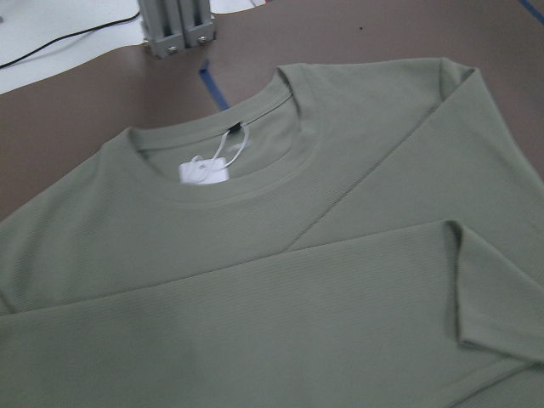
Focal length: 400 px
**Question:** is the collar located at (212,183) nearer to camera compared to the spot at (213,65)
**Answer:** yes

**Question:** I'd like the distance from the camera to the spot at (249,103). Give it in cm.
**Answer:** 38.7 cm

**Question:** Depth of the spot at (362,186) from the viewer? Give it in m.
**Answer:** 0.358 m

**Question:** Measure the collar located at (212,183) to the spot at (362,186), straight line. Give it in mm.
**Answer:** 135 mm

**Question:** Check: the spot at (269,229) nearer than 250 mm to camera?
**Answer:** no

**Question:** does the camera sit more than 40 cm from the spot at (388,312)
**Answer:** no

